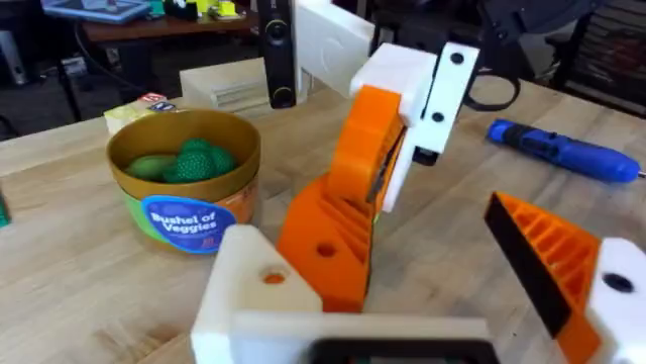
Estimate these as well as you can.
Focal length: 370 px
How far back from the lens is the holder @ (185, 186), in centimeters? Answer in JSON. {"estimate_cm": 29.5}
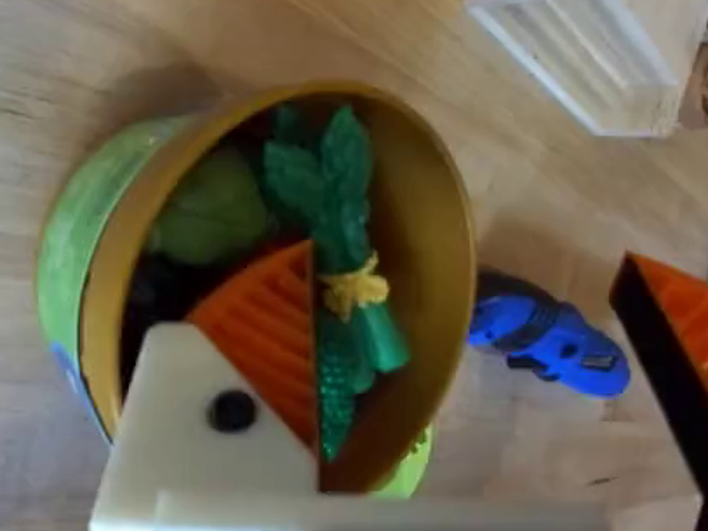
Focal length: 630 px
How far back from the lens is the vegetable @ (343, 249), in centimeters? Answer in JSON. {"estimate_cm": 20.9}
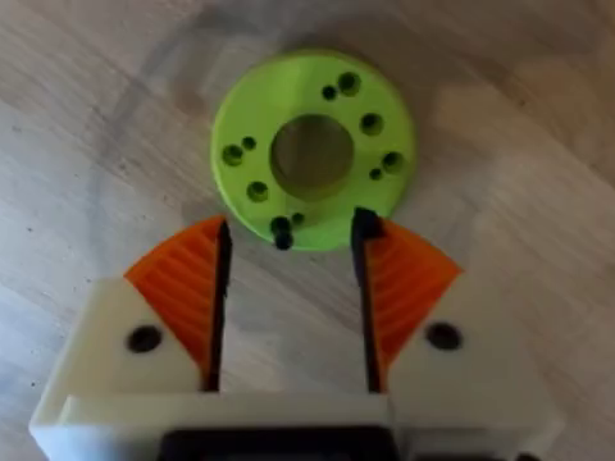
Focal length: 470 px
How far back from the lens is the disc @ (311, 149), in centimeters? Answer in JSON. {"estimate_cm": 21.4}
